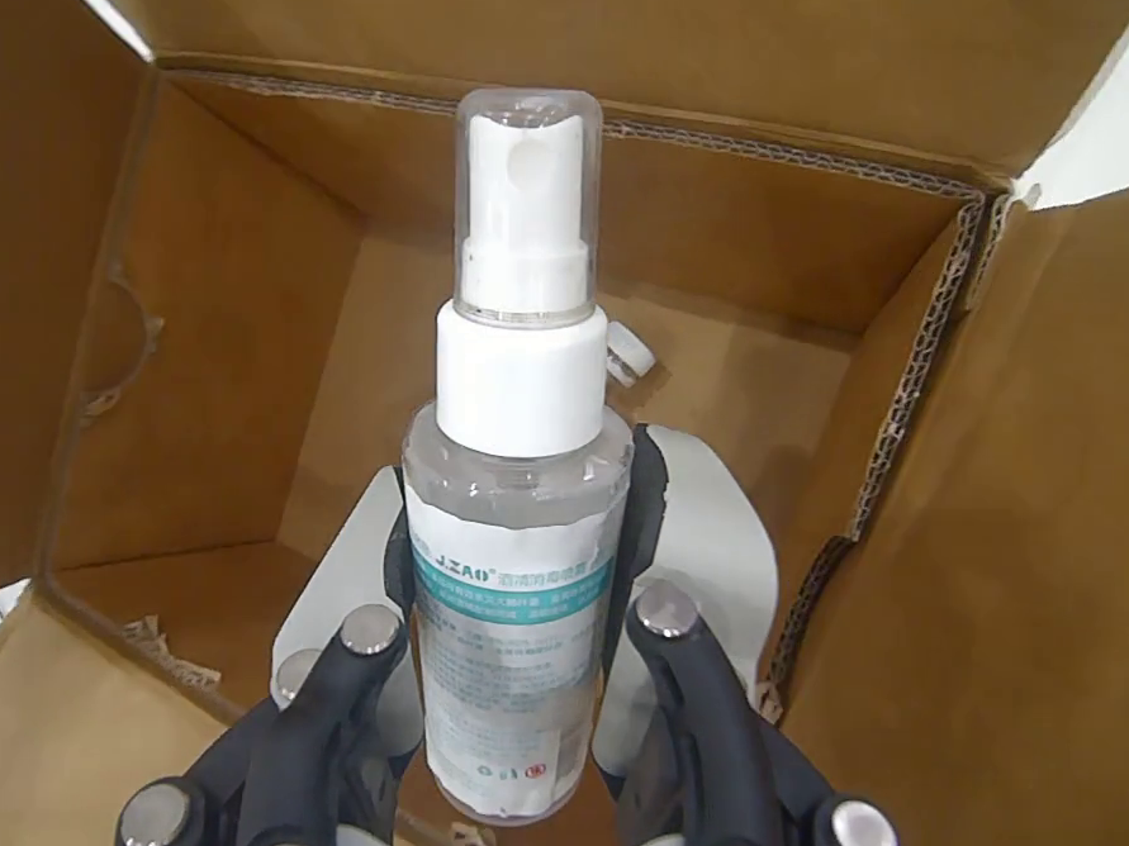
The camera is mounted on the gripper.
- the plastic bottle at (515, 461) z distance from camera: 9.2 cm
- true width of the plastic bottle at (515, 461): 3.7 cm
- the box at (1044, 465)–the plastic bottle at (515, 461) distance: 9.7 cm
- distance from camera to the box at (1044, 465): 10.5 cm
